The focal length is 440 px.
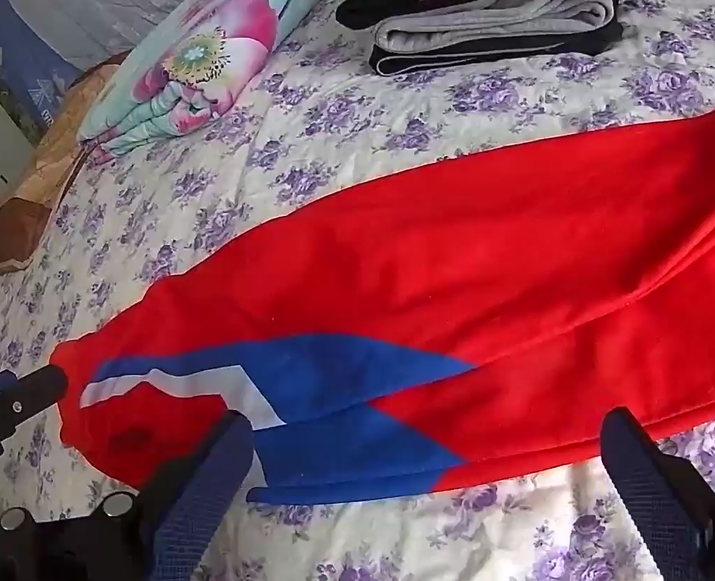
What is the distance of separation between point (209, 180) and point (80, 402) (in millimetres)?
265

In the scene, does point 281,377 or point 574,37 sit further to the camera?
point 574,37

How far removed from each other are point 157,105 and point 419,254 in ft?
1.62

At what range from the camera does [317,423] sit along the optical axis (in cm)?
24.6

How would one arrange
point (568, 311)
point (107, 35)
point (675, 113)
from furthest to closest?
point (107, 35) > point (675, 113) > point (568, 311)

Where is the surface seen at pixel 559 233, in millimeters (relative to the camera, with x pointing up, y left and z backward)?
(34, -118, -235)

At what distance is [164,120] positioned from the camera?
54.5 cm

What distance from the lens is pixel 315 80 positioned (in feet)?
1.58

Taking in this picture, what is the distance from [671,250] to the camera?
18.7 cm

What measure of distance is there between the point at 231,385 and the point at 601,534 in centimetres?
24.4

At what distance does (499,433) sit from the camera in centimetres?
19.2

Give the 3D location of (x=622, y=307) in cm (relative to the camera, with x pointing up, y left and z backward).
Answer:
(-0.9, -13.5, -19.4)

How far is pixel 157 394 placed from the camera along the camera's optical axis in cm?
30.2

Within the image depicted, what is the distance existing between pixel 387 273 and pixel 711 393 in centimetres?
19.7

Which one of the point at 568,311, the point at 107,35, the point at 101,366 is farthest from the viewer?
the point at 107,35

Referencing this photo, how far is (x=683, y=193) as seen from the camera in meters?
0.21

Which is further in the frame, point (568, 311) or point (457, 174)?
point (457, 174)

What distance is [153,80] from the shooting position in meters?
0.50

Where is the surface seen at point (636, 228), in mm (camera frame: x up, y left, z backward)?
(37, -160, -213)

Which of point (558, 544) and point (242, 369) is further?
point (242, 369)

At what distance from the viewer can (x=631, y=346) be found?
0.18 meters

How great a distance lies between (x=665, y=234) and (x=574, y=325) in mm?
80

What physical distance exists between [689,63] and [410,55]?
28.1cm
